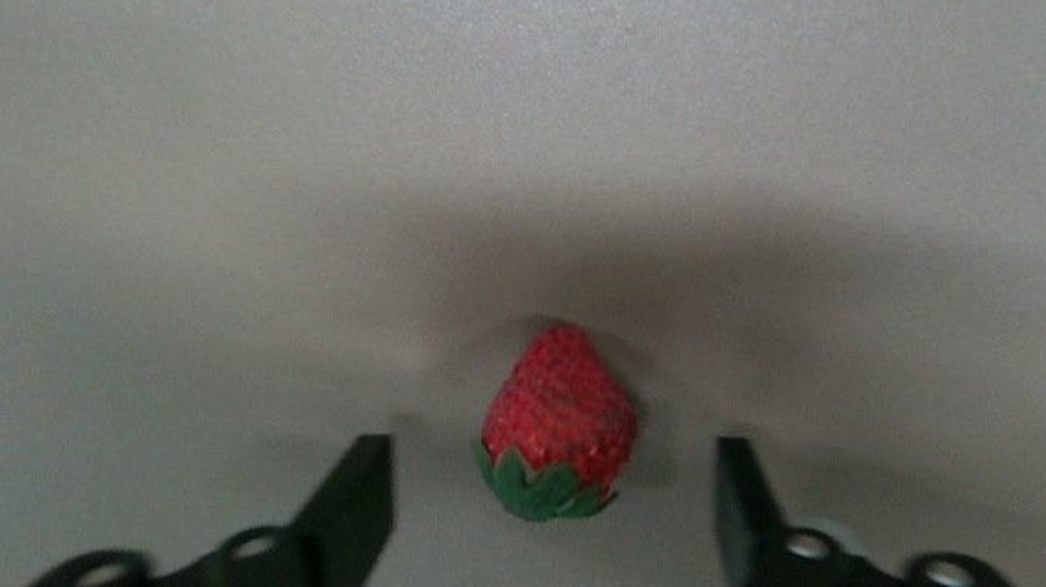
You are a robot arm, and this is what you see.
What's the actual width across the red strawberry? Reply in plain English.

For the red strawberry, the width is 3.0 cm.

